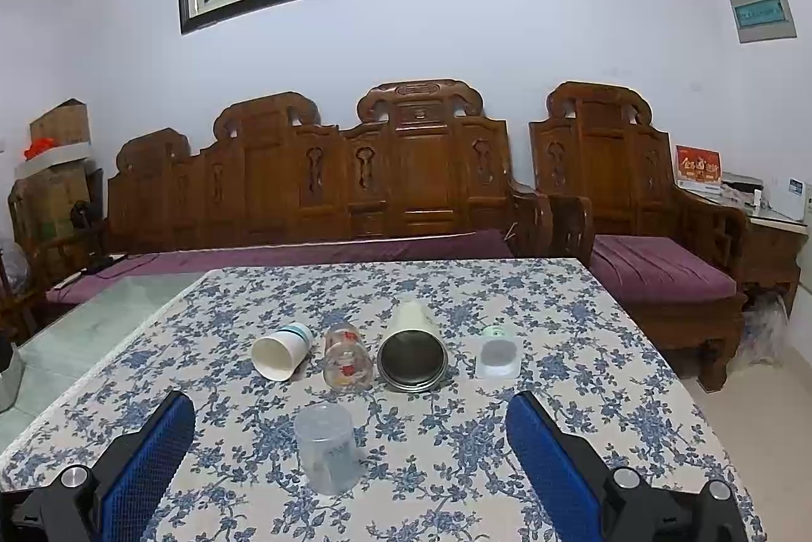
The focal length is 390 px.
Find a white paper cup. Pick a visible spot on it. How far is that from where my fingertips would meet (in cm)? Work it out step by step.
Where the fingertips would meet: at (353, 395), depth ~ 12.9 cm
White paper cup: at (277, 354), depth ~ 53.3 cm
Ahead = object depth - fingertip depth = 53.3 - 12.9 = 40.4 cm
Right of the fingertips ~ -10.3 cm
Down from the fingertips ~ 5.6 cm
Distance = sqrt(ahead**2 + right**2 + down**2) = sqrt(40.4**2 + (-10.3)**2 + 5.6**2) = 42.1 cm
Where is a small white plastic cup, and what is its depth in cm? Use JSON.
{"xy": [322, 427], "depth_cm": 33.5}
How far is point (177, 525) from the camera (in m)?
0.311
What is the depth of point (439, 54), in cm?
136.2
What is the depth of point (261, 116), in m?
1.602
